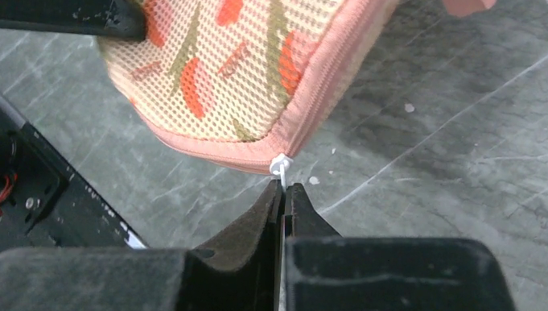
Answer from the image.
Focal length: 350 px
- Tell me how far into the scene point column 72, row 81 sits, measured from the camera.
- 42.4 centimeters
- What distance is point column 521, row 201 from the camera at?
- 22.2 centimeters
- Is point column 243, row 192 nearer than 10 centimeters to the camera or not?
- nope
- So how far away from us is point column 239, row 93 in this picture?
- 14.2 centimeters
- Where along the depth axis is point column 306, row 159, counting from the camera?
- 28.9 centimeters
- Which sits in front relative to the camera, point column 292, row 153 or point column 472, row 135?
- point column 292, row 153
